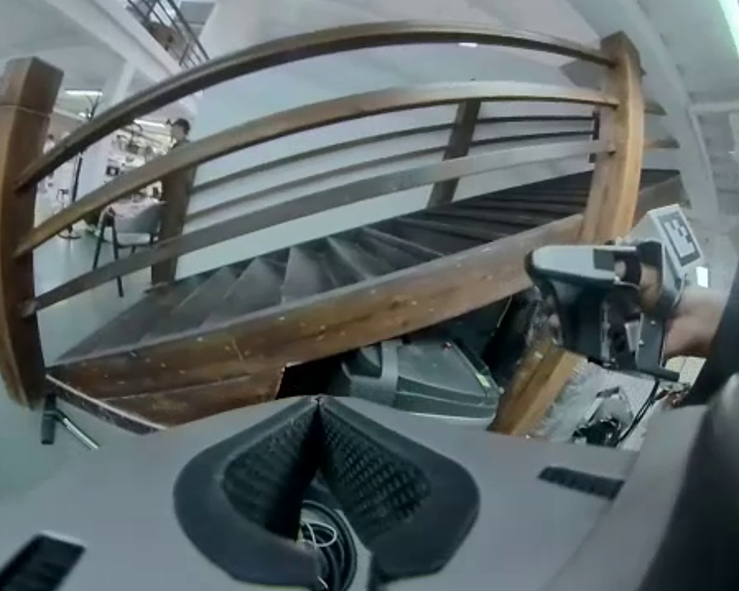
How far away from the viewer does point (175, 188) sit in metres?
1.495

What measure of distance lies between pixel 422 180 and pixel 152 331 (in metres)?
1.099

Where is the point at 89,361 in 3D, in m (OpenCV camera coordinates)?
(-1.049, 0.290, 0.587)

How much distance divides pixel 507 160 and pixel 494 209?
1.059 m

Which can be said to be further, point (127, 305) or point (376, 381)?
point (127, 305)

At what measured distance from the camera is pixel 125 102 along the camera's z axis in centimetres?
30.7

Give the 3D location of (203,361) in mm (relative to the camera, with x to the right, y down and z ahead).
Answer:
(-538, 231, 703)

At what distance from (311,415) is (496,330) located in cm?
171.8

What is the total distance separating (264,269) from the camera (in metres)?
1.575

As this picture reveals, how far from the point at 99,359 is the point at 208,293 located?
2.132ft

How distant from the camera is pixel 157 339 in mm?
653

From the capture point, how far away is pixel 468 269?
0.823 metres

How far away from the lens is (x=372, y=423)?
86mm

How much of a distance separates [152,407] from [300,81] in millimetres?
2459

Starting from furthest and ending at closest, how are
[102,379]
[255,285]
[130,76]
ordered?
[130,76] > [255,285] > [102,379]

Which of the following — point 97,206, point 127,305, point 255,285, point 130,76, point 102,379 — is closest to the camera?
point 97,206

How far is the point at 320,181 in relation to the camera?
6.265 feet

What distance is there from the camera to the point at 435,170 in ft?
1.930

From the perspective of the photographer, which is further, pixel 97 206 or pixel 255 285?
pixel 255 285

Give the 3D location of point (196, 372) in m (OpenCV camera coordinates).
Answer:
(-0.576, 0.280, 0.712)

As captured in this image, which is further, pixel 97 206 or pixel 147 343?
pixel 147 343

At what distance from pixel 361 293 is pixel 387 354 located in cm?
20.9

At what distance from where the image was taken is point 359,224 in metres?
2.080
